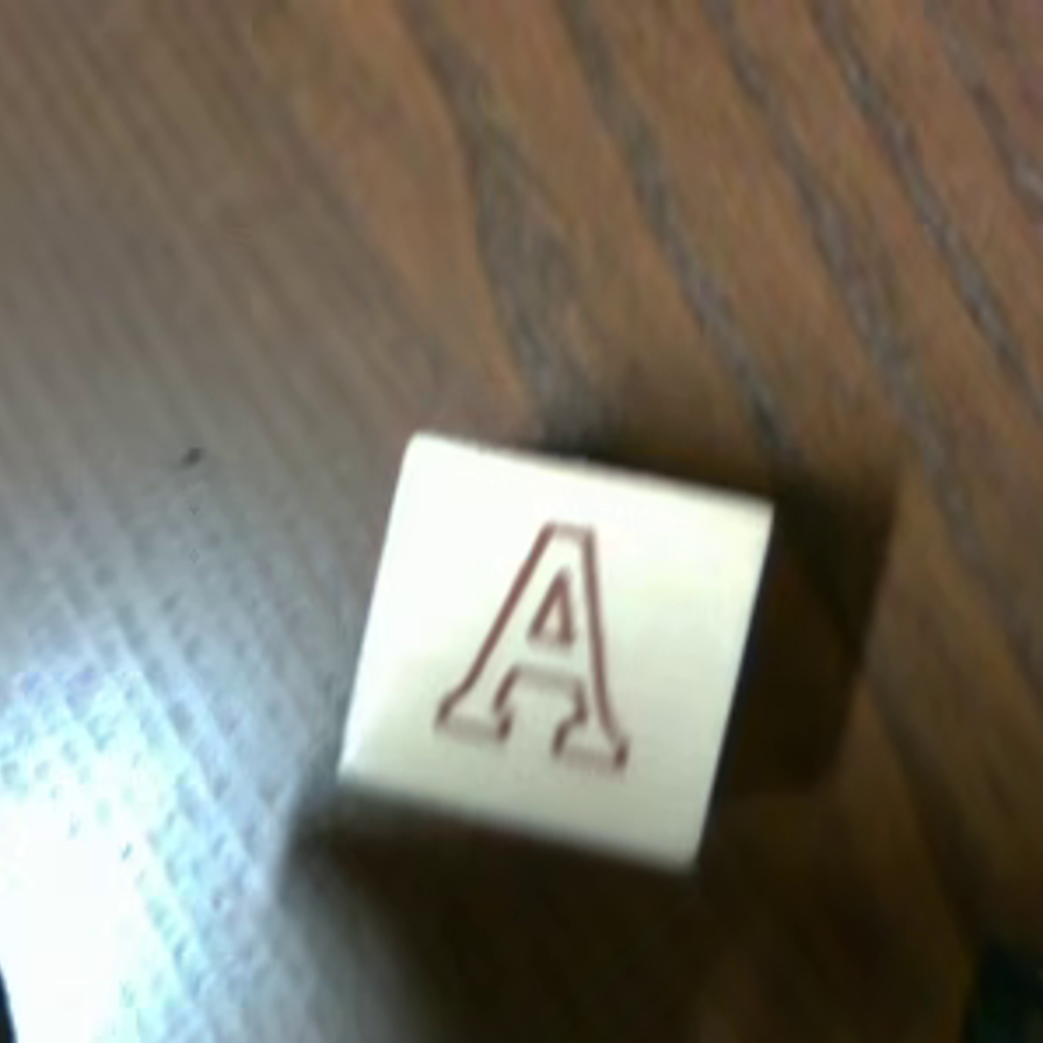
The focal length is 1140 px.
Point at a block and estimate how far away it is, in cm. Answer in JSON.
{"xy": [572, 572], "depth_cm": 9.2}
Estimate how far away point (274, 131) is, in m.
0.126
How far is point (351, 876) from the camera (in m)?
0.125
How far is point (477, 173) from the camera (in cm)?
12.3
